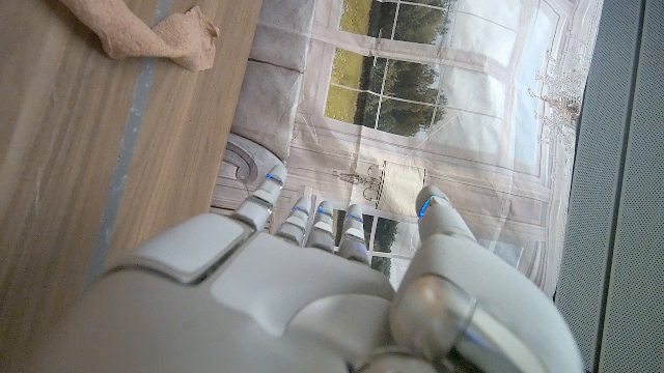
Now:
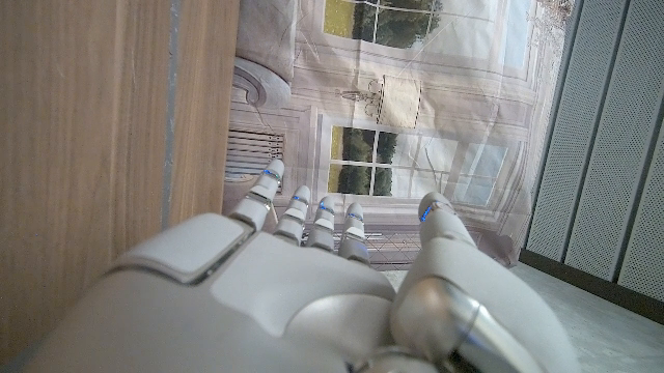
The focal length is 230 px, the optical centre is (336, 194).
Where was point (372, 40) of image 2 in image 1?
[374, 127]
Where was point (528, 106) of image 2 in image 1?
[543, 203]
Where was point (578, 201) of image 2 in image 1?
[605, 299]
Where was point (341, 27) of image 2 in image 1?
[343, 112]
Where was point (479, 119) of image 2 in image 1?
[490, 214]
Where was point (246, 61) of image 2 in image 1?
[241, 138]
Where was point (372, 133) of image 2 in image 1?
[370, 218]
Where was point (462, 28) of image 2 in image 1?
[468, 122]
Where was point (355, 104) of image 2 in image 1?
[353, 187]
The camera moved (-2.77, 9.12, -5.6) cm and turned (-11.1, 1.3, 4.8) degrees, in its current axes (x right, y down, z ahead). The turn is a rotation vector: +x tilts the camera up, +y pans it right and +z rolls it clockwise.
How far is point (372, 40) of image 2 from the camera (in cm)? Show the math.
Same point in image 1: (374, 127)
Lens distortion: small, but non-square pixels can throw off triangulation
Depth ≈ 56.5 cm
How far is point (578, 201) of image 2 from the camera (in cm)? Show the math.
Same point in image 1: (605, 299)
Lens distortion: small, but non-square pixels can throw off triangulation
Depth ≈ 116.4 cm
